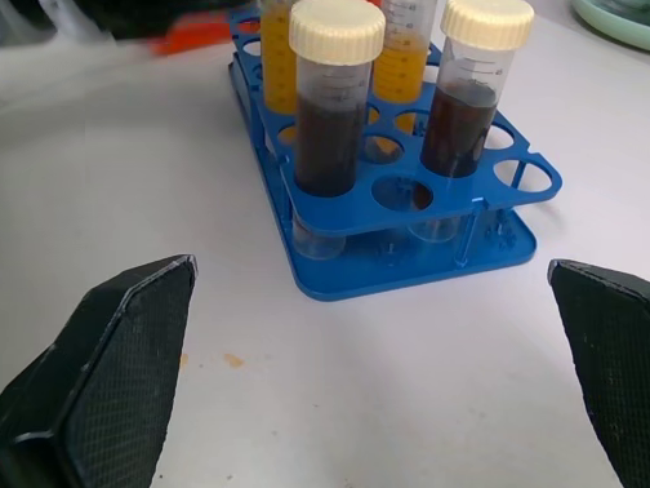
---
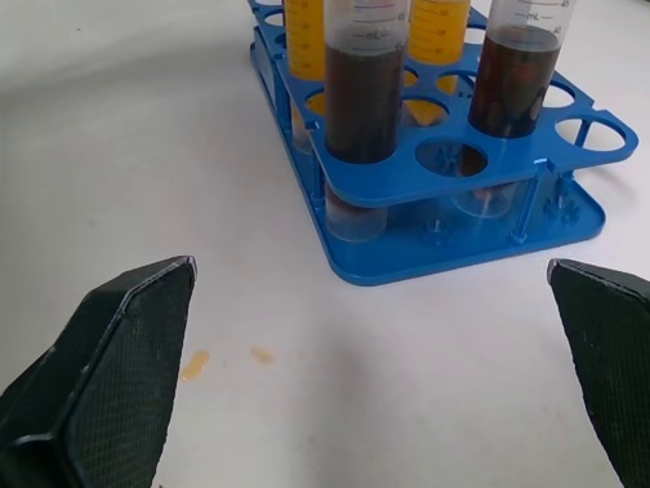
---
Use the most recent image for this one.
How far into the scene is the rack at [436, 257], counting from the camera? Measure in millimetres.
Approx. 210 millimetres

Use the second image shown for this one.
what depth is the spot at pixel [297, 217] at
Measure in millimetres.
Approx. 242 millimetres

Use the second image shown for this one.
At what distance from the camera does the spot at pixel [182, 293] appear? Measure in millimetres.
Approx. 94 millimetres

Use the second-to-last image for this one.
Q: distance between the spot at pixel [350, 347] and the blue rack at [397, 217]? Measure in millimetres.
Approx. 59 millimetres

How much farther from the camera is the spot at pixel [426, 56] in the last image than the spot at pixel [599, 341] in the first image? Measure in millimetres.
168 millimetres

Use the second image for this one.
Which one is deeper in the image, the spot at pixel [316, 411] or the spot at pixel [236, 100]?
The spot at pixel [236, 100]

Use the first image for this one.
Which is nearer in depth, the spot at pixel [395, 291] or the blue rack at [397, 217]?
The blue rack at [397, 217]

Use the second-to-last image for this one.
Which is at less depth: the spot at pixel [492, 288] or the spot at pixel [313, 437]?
The spot at pixel [313, 437]

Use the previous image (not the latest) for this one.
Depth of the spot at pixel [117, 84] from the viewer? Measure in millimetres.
Approx. 372 millimetres

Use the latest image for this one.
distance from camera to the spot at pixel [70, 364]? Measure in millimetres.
Approx. 62 millimetres

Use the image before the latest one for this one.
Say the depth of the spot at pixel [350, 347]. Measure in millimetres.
Approx. 219 millimetres

